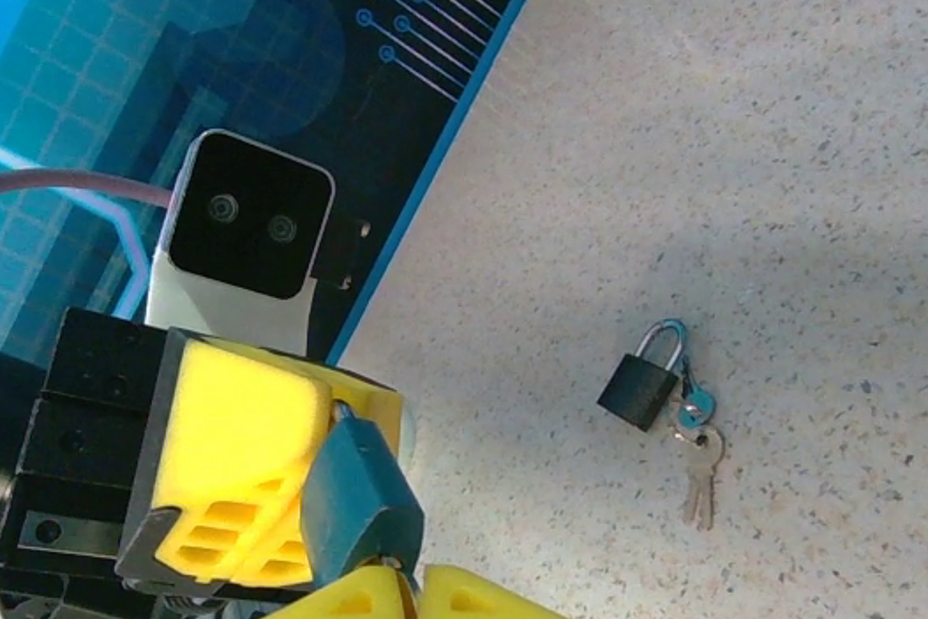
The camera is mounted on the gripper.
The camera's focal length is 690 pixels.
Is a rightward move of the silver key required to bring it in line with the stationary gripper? no
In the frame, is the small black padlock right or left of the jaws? right
